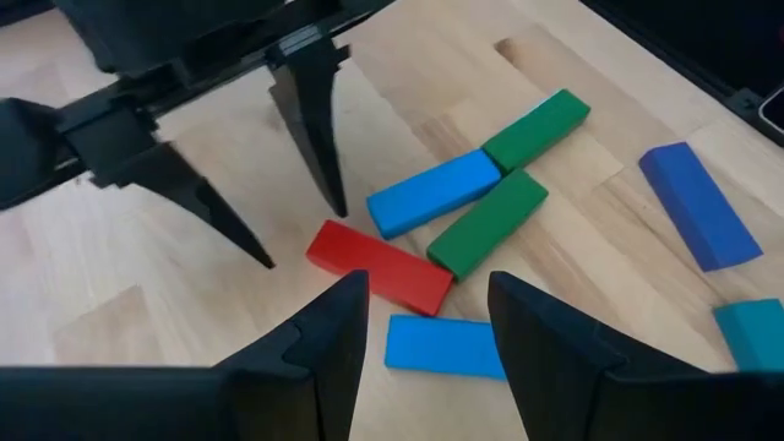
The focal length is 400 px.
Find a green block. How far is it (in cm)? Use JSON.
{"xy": [507, 206], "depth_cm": 22.1}
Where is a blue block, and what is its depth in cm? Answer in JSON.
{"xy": [719, 240], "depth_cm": 20.8}
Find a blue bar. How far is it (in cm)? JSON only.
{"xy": [434, 344], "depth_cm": 18.8}
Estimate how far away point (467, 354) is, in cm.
18.5
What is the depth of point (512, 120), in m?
0.265
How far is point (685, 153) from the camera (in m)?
0.232
